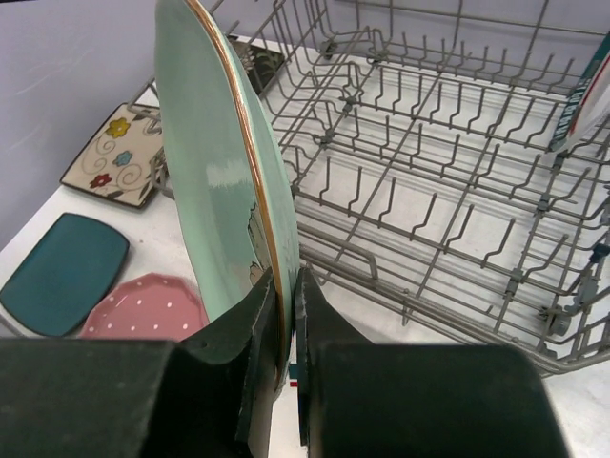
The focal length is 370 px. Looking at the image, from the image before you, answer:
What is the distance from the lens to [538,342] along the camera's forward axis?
0.389 metres

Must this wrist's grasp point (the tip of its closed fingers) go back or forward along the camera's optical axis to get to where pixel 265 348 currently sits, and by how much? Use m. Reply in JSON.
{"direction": "back", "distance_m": 0.055}

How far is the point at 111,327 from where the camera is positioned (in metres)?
0.526

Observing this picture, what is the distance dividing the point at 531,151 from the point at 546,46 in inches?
6.28

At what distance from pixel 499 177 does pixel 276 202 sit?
1.555 ft

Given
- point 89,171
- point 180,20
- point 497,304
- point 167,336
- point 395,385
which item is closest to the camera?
point 395,385

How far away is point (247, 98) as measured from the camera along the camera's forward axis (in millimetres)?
111

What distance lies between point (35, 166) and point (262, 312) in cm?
78.5

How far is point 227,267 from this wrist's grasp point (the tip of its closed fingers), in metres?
0.085

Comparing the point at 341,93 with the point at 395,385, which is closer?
the point at 395,385

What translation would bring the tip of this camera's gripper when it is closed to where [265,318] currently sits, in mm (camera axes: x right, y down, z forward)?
(-4, 5, -54)

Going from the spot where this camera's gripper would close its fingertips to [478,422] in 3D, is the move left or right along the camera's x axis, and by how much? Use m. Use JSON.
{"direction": "right", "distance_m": 0.021}

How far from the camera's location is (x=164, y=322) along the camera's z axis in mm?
514

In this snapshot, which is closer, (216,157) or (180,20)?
(180,20)

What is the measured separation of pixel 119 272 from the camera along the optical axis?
1.868 ft

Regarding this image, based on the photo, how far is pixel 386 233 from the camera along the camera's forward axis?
0.503 meters

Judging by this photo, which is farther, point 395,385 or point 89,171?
point 89,171

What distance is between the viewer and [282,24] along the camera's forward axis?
73.8 cm

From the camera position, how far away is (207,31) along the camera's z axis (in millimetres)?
121

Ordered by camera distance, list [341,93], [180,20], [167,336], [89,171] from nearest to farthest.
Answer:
[180,20], [167,336], [341,93], [89,171]

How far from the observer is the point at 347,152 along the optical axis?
1.856ft

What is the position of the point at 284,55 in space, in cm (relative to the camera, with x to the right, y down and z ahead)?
(-4.0, -34.1, 71.0)

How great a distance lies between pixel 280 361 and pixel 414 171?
1.519ft

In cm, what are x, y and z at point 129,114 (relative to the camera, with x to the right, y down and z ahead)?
(-35.5, -24.1, 74.7)

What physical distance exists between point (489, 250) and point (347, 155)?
247 mm

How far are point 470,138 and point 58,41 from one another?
0.718 meters

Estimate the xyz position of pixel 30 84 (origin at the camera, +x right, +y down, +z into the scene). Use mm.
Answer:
(-478, -260, 641)
